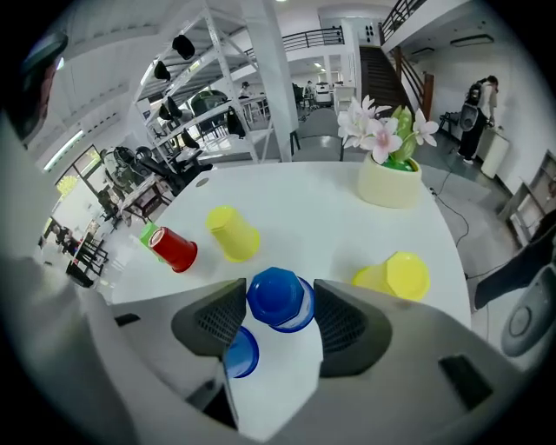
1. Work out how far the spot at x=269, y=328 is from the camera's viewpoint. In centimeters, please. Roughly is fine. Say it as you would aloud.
thirteen centimetres
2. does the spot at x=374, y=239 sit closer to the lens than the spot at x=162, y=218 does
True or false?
true
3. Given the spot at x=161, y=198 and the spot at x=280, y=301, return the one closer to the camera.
the spot at x=280, y=301
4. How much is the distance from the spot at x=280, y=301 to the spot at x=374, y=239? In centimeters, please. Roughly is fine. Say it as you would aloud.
eighteen centimetres
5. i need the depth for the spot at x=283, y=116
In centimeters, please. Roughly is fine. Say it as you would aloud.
one hundred fifteen centimetres
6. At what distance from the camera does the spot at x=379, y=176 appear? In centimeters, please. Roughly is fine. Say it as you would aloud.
nineteen centimetres
